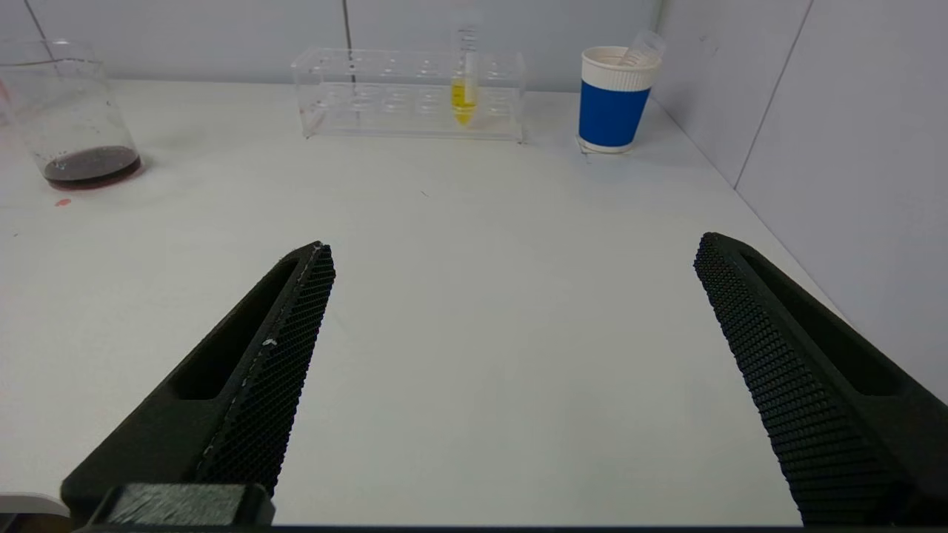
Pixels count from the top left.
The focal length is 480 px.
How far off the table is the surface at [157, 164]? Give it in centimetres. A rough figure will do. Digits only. 0
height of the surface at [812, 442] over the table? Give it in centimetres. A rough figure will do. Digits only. 14
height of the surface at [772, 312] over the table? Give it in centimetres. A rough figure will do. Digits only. 15
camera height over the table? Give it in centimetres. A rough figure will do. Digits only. 22
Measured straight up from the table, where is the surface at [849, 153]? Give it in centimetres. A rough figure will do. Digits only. 9
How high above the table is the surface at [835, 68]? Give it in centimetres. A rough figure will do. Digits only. 13
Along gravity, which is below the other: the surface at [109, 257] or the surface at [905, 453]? surface at [109, 257]
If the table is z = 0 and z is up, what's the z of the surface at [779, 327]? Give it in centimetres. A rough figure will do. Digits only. 15
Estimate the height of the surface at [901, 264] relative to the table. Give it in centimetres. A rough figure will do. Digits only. 5
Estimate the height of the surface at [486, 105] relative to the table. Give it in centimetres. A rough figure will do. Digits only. 3
